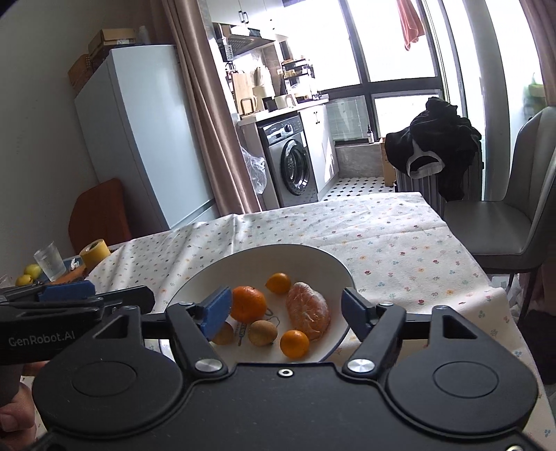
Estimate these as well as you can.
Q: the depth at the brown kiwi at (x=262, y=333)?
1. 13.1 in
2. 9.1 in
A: 2.
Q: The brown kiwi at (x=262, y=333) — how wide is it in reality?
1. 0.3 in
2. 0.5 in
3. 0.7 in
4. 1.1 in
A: 4.
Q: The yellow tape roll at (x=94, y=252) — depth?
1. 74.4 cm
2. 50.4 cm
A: 2.
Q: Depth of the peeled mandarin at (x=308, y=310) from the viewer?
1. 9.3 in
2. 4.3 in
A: 1.
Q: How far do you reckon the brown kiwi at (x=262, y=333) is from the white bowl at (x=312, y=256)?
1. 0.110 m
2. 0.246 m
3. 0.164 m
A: 1.
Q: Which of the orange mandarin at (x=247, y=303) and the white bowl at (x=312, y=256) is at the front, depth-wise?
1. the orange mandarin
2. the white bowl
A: 1.
